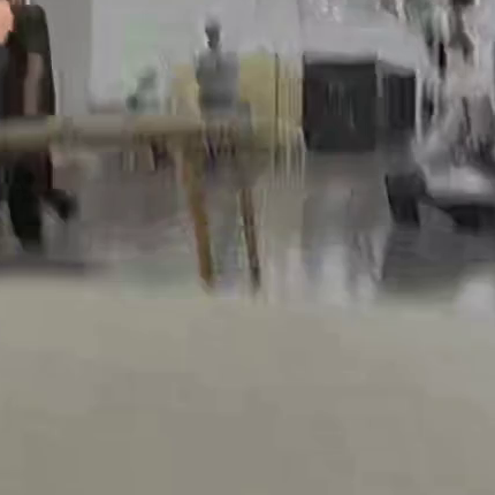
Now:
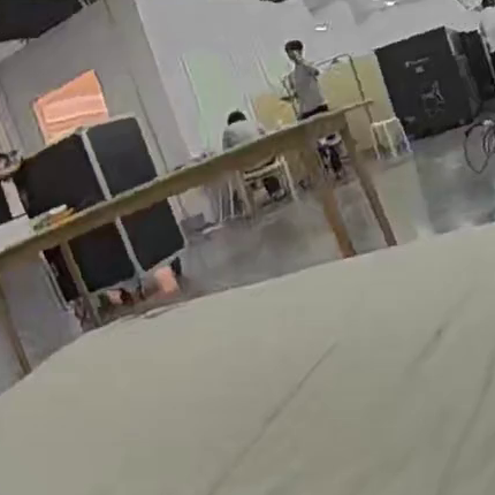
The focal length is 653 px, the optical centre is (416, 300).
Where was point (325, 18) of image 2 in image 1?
[268, 5]
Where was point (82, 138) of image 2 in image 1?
out of view
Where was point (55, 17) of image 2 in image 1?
out of view
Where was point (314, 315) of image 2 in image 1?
[141, 349]
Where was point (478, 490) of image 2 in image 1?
out of view
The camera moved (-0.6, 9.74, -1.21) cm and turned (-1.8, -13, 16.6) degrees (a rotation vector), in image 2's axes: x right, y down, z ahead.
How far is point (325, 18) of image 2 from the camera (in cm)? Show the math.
Match in image 1: (268, 5)
Lens distortion: too large to triangulate
Depth ~ 774.7 cm
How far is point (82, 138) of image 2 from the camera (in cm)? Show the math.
Match in image 1: out of view, so can't triangulate
Depth ~ 395.4 cm
